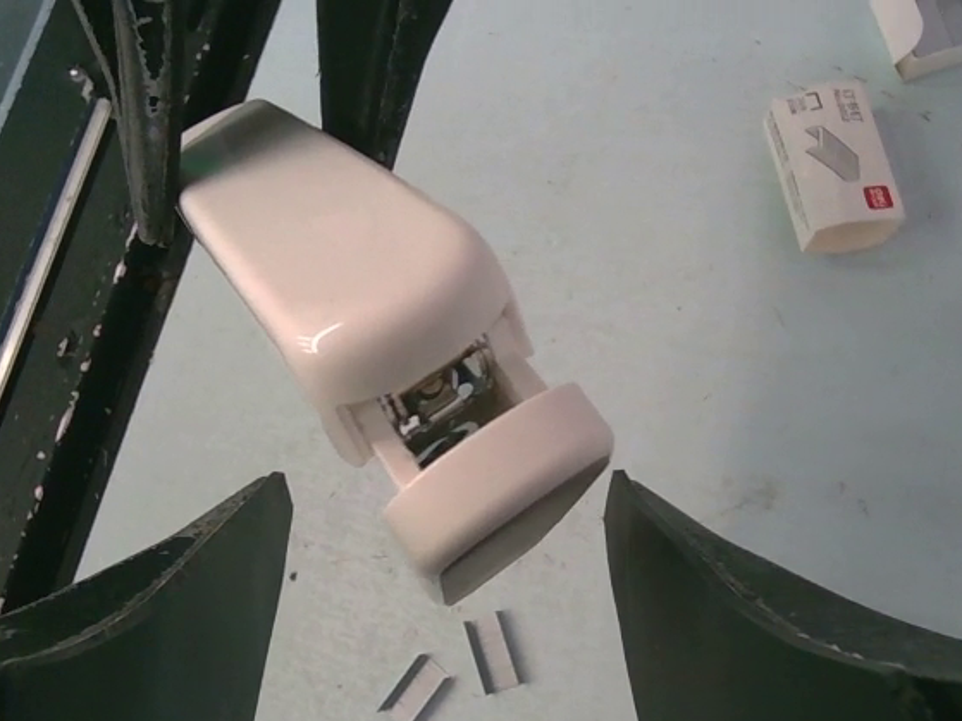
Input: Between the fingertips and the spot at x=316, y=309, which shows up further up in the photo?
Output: The spot at x=316, y=309 is further up in the photo.
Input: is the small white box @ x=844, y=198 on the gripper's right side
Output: Yes
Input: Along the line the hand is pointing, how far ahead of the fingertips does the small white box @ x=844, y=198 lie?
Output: It's 12.2 centimetres.
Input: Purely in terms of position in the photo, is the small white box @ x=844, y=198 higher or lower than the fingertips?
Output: In the photo, the small white box @ x=844, y=198 appears higher than the fingertips.
